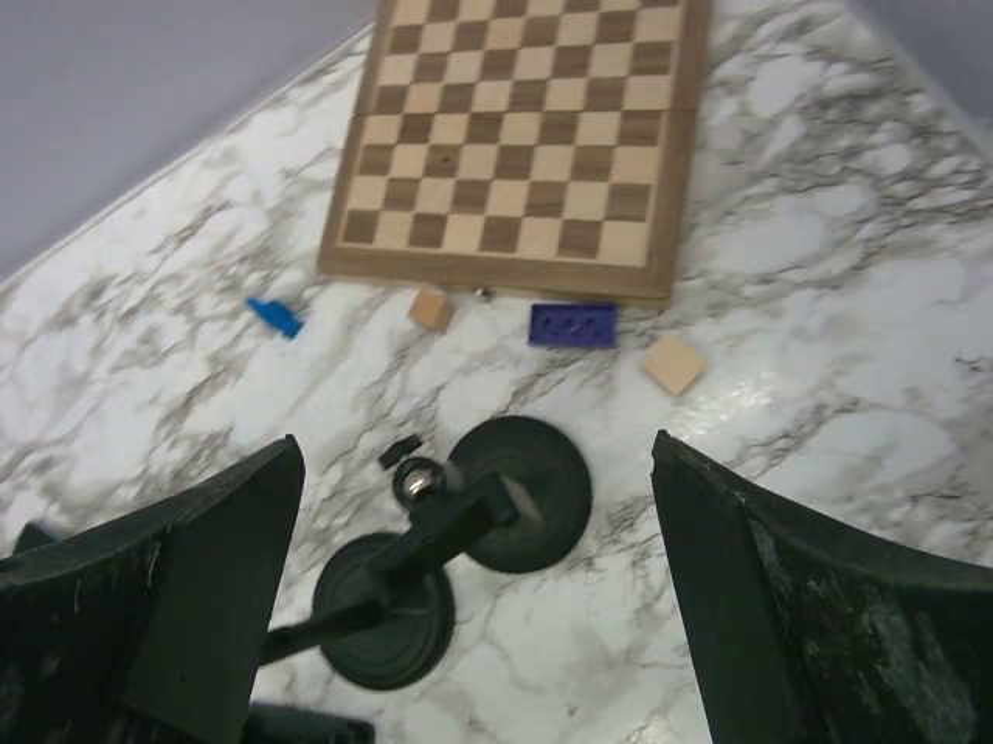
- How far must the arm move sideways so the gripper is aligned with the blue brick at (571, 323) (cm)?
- 6.0 cm to the right
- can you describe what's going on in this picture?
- a wooden checkered board lies on a marble-look surface, with a few small items near its bottom edge, including a blue piece, a dark purple-blue block and some tan wooden pieces. closer to the camera there's a dark device with two round black discs, and two dark gripper fingers reach in from the lower left and right.
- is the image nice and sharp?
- not really, it's a bit soft and grainy, though the main shapes are still easy to make out.
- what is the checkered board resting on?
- it's lying on a white and grey marble-patterned surface.
